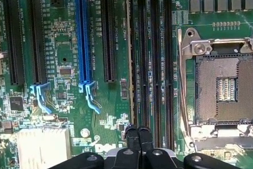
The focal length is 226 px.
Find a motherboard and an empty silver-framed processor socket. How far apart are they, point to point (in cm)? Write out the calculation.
Motherboard: pixel (79, 125), depth ≈ 20.0 cm
Empty silver-framed processor socket: pixel (226, 84), depth ≈ 18.4 cm
Gap across the image ≈ 12.9 cm
Depth gap = 20.0 − 18.4 = 1.6 cm
Distance = √(gap across the image² + depth gap²) = √(12.9² + 1.6²) = 13.0 cm
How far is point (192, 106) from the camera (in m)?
0.188
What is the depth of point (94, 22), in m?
0.189
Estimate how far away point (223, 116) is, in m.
0.187
